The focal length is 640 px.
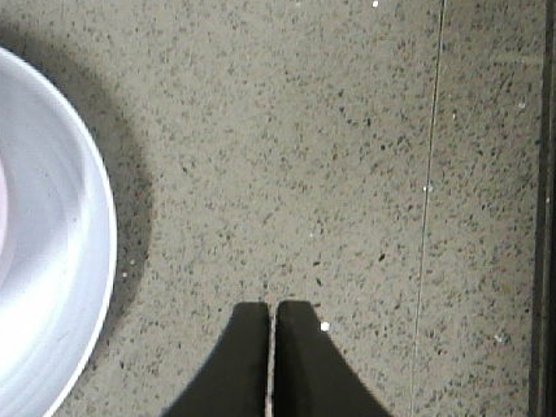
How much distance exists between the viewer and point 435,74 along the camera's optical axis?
0.331m

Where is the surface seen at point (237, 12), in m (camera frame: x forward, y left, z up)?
(0.340, 0.022, 0.105)

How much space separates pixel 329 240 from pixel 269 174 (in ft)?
0.148

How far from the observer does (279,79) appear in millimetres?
333

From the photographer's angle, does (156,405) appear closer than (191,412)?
No

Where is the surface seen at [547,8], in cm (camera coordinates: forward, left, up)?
(33.5, -14.1, 10.5)

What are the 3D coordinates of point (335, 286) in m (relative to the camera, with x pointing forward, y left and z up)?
(0.313, -0.028, -0.038)

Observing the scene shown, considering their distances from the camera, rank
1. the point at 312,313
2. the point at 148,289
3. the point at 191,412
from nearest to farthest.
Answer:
1. the point at 191,412
2. the point at 312,313
3. the point at 148,289

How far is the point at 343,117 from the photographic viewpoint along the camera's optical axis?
328 mm

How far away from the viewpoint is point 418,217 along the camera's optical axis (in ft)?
1.042

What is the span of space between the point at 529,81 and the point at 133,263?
0.220 m

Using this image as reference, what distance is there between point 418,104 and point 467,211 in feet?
0.195

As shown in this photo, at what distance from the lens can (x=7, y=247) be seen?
26.3cm

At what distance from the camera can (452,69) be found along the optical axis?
1.086 feet

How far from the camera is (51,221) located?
12.41 inches

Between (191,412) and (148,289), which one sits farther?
(148,289)

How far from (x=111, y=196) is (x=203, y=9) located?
11.8cm

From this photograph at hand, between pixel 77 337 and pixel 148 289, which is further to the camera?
pixel 148 289

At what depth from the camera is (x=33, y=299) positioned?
30.9 cm

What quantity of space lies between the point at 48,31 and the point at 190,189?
0.116 metres

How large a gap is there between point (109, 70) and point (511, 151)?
0.210 m

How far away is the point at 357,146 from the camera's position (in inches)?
12.80

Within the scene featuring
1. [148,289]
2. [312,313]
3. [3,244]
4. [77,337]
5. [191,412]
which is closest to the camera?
[191,412]
